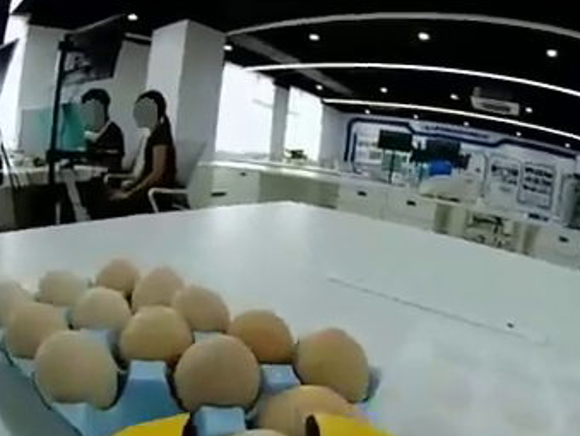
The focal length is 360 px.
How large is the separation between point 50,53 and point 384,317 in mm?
5184

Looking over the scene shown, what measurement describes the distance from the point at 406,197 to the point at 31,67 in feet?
15.126

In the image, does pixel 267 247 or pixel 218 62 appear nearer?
pixel 267 247

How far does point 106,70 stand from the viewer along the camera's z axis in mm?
1497

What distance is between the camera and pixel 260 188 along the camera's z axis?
11.156 ft

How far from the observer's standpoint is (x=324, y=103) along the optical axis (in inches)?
250.80

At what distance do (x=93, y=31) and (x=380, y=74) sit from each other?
5515 millimetres

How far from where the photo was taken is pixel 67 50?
4.952ft

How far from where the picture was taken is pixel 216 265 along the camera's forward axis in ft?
1.519

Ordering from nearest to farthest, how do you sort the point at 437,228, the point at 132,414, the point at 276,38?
the point at 132,414
the point at 437,228
the point at 276,38

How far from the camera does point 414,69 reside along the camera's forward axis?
5.219 meters

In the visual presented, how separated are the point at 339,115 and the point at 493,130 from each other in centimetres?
294.8

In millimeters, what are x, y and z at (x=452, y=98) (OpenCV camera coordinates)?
(3035, -2241, 5963)

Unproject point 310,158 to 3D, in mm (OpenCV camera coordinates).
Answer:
(375, -1069, 6391)

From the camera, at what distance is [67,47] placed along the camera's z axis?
148.7 cm

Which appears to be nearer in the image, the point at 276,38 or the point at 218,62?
the point at 218,62

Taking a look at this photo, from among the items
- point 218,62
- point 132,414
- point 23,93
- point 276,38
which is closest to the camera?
point 132,414

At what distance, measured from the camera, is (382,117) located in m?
6.520

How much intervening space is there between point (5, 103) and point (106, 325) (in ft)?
15.795

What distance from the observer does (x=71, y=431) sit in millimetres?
141

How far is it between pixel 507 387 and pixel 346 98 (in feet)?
21.844

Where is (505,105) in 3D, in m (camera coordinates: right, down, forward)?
(3.854, -2.052, 5.371)

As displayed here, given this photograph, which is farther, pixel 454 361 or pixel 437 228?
pixel 437 228
